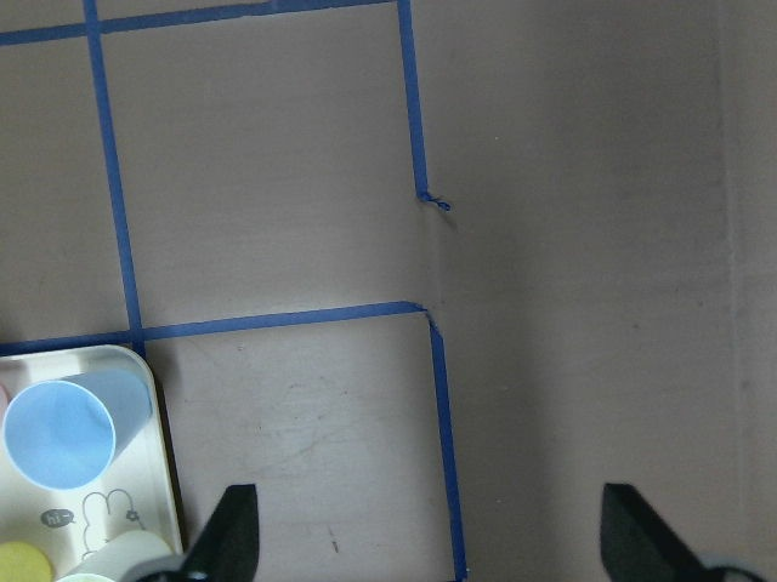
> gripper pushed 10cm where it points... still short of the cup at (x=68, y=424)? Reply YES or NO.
YES
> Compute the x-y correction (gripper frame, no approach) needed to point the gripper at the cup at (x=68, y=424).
Left: 26.4cm / down: 7.5cm
